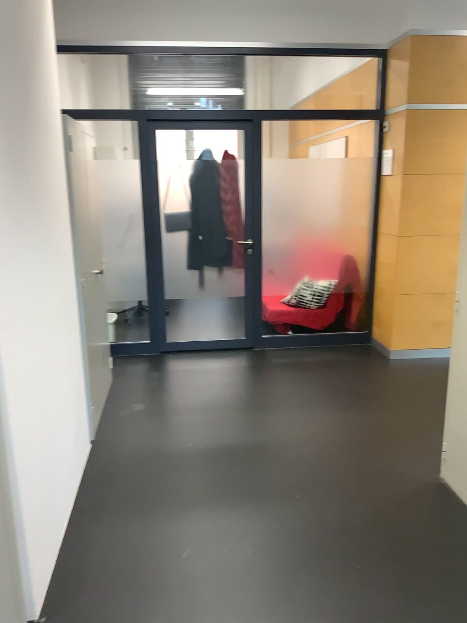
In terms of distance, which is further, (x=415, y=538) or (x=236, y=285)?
(x=236, y=285)

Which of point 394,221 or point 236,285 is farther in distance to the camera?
point 236,285

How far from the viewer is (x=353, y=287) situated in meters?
4.98

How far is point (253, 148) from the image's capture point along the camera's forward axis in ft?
15.0

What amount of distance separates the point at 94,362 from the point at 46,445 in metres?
1.23

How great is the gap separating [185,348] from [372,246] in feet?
6.40

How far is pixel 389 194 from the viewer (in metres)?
4.53

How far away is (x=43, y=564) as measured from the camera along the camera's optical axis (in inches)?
78.2

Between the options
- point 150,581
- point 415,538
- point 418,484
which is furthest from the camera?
point 418,484

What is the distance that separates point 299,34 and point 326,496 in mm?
3546

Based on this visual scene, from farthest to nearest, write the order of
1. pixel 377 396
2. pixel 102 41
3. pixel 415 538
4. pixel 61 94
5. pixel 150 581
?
pixel 102 41
pixel 61 94
pixel 377 396
pixel 415 538
pixel 150 581

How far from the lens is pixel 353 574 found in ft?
6.75

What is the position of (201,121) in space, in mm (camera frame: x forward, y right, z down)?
(4297, -254, -1520)

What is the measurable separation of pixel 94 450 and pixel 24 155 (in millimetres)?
1805

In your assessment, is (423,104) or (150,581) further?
(423,104)

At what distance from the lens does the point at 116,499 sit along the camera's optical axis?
2.57 meters

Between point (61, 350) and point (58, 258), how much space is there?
429 millimetres

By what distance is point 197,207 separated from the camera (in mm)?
4656

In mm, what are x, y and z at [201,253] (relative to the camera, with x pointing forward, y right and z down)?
(4750, -281, -473)

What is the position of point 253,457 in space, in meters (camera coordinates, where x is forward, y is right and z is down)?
(2.96, 0.12, 0.87)

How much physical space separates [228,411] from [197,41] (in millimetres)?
3085

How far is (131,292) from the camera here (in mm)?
4793

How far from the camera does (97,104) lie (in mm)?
4613
